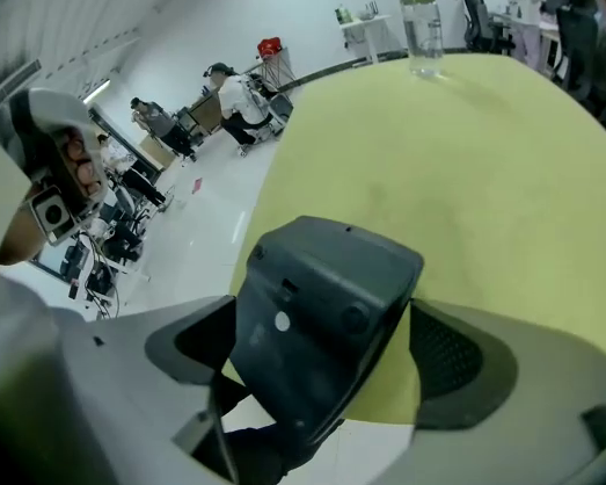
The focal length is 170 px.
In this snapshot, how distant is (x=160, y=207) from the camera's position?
2.51m

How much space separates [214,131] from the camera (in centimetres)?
353.5

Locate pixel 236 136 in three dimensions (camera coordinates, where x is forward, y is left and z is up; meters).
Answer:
(1.898, 0.854, 1.303)

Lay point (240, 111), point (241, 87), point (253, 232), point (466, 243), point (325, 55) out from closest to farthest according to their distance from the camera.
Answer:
point (466, 243) < point (253, 232) < point (241, 87) < point (240, 111) < point (325, 55)

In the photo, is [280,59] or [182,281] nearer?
[182,281]

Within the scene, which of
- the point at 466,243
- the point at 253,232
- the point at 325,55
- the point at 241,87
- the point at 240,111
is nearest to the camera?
the point at 466,243

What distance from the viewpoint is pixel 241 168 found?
6.412 feet

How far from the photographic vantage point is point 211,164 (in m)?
2.51

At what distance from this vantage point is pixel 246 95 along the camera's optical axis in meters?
1.39

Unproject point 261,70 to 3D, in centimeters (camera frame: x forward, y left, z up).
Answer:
(215.1, 78.8, 291.9)

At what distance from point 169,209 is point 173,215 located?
0.33 m

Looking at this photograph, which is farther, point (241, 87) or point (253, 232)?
point (241, 87)

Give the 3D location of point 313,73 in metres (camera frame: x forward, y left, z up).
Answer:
(2.338, -0.142, 3.055)

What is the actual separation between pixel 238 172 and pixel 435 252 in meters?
2.21

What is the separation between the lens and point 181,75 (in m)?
2.36

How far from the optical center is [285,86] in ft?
8.61

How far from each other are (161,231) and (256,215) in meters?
2.94

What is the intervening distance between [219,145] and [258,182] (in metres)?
1.92

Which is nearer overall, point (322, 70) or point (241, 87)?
point (241, 87)

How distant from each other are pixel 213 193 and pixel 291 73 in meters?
2.66

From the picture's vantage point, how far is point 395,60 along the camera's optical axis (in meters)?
0.25

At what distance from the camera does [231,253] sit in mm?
1434

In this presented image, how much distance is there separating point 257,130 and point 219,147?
4.141 ft
